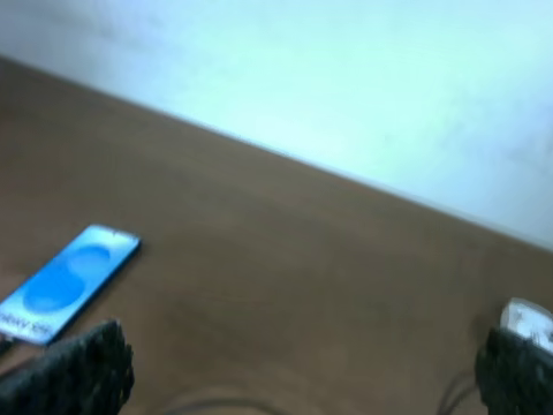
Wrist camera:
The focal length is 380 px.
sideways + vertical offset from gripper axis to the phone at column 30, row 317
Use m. It's 0.275 m to the left and 0.180 m down in the gripper's frame.
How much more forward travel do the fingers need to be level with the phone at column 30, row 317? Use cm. Still 21.3 cm.
